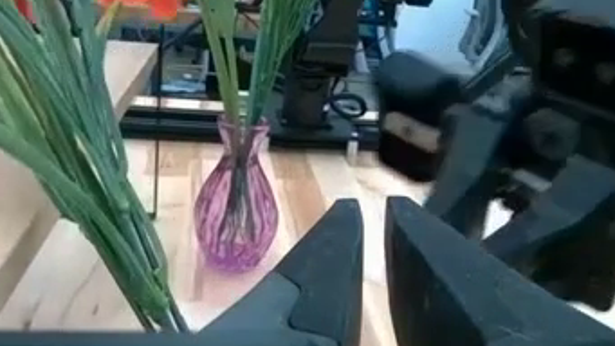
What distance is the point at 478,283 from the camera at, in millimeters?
71 mm
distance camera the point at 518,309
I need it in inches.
2.6 in
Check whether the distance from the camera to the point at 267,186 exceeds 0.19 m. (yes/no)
yes
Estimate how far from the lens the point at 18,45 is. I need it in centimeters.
15.7 cm
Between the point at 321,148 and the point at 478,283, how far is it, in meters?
0.648 m
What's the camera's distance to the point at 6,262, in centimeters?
15.7 cm
